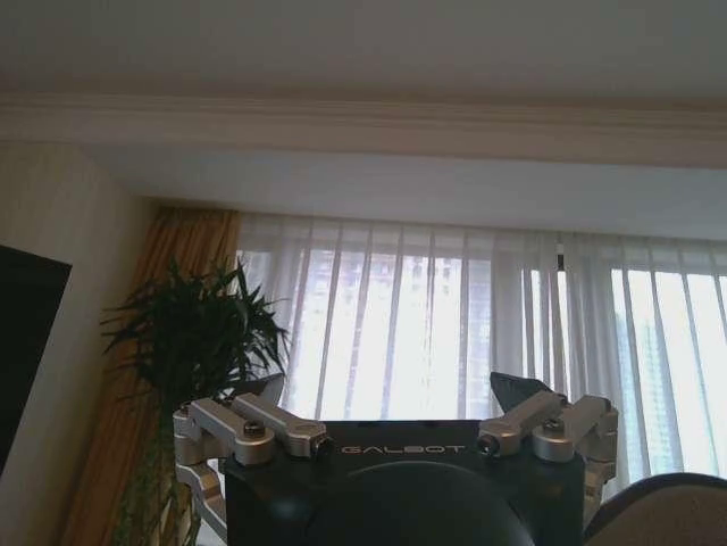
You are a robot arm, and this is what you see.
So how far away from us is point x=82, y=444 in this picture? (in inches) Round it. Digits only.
91
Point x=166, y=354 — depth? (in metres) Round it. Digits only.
1.76
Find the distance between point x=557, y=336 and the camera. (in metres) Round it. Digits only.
2.51
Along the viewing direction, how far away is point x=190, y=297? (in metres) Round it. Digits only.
1.79
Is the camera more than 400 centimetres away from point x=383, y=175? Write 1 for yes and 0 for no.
0
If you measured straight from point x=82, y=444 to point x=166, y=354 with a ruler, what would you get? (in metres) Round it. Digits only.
1.04
